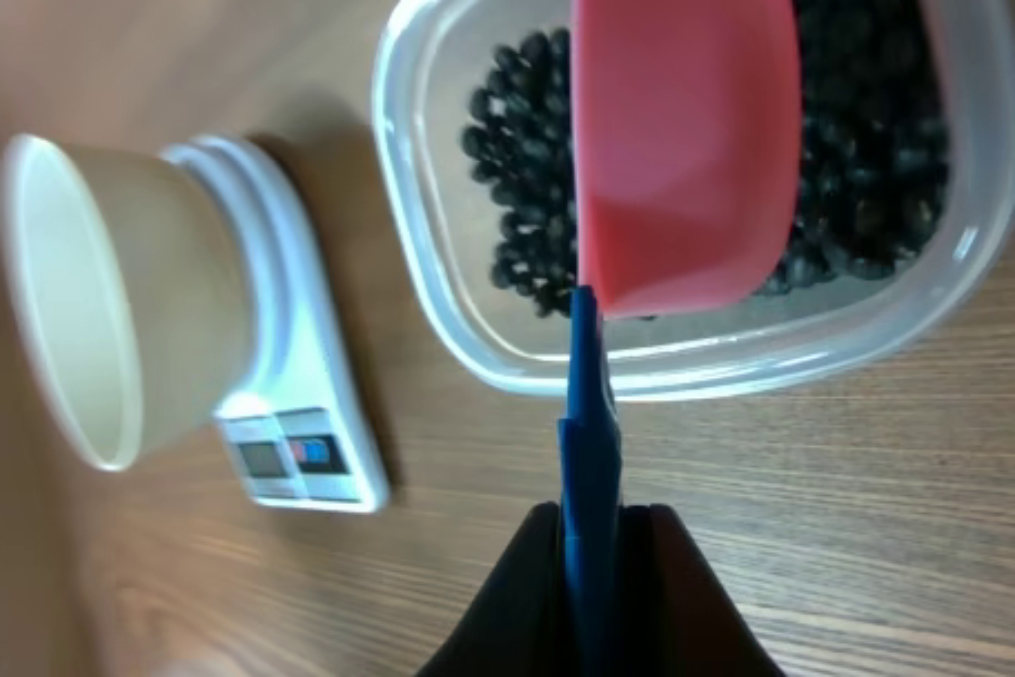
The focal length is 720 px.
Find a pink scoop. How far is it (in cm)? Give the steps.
Location: (686, 76)
Edges: (575, 114), (800, 114)
Apparent size = 800 - 575 = 225 px
Physical size ≈ 4.1 cm
Depth = focal length · physical size / apparent size = 720 · 4.1 / 225 = 13.1 cm
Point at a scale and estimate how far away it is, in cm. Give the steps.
Location: (290, 419)
Edges: (209, 137), (318, 509)
Apparent size = √((318 - 209)² + (509 - 137)²) = 388 px
Physical size ≈ 21.6 cm
Depth = focal length · physical size / apparent size = 720 · 21.6 / 388 = 40.1 cm
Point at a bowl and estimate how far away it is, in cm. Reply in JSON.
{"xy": [755, 346], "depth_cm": 15.3}
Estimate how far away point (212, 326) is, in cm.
33.9
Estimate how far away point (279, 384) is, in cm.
39.7
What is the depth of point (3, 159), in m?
0.777
